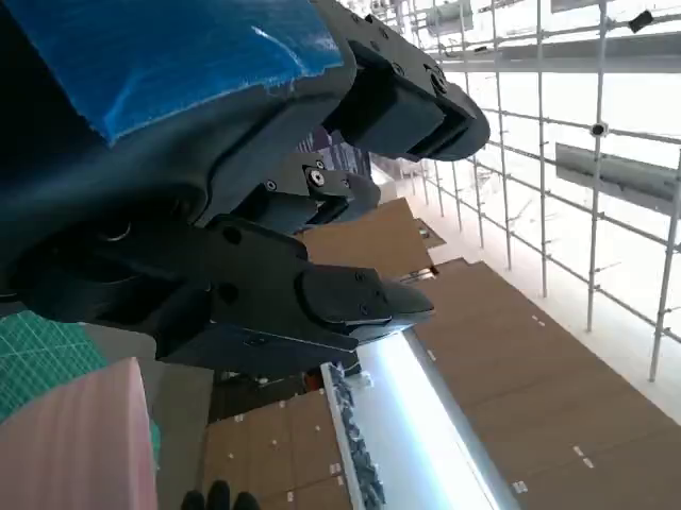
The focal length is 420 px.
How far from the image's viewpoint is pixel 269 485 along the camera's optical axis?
2.10m

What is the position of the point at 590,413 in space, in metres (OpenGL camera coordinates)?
(1.290, -0.804, -2.125)

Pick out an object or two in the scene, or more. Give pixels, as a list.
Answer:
- bowl (75,447)

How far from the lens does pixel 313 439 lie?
7.440ft

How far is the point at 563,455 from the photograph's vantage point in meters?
1.98

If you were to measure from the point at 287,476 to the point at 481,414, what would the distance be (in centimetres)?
108.3

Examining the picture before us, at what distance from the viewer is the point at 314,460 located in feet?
7.11

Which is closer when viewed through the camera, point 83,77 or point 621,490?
point 83,77

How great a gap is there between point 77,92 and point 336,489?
2.28 m

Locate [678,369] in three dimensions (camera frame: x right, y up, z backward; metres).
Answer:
(2.064, -0.679, -2.514)

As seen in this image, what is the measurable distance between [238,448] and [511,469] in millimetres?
1428

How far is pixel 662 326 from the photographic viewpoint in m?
2.62

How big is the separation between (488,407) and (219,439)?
1.54m

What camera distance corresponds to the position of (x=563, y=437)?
205.7 centimetres

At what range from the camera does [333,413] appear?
7.792ft

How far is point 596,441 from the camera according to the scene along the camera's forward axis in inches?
78.92

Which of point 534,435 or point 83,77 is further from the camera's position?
point 534,435
